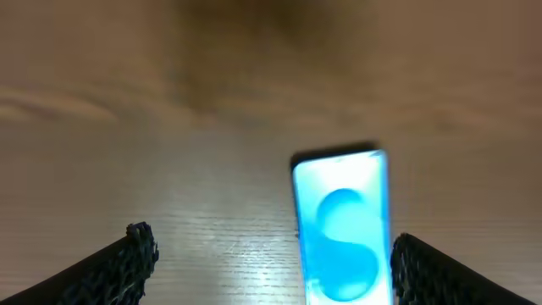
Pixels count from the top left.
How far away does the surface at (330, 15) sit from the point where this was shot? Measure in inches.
8.2 inches
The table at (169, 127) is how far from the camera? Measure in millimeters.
206 millimeters
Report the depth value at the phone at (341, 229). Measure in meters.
0.227 meters
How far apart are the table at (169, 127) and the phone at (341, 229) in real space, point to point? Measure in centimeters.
15.8 centimeters
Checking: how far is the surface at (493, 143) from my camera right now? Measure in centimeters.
24.1 centimeters
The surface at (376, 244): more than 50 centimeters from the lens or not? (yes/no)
No
